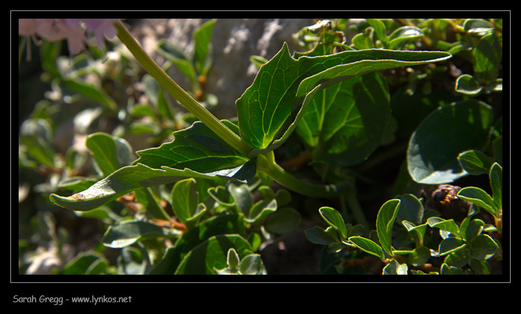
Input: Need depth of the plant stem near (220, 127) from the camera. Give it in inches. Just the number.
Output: 8
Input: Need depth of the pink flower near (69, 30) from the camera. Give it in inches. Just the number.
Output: 9
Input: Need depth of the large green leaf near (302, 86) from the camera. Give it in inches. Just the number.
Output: 8
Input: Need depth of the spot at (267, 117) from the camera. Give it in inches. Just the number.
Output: 9
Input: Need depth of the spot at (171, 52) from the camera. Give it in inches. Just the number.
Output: 13
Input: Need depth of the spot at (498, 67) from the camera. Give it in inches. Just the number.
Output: 10
